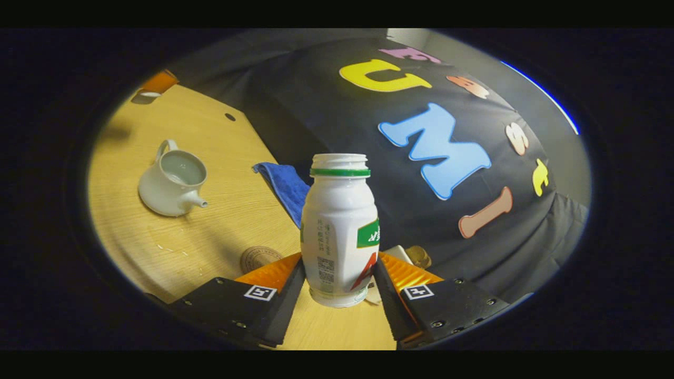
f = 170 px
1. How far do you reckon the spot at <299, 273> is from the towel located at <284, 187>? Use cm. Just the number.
29
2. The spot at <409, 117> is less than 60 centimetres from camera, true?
Yep
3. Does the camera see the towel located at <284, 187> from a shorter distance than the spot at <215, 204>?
Nope
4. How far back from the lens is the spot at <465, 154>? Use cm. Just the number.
40
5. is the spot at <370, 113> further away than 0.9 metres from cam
Nope
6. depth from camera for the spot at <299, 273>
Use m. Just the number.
0.12
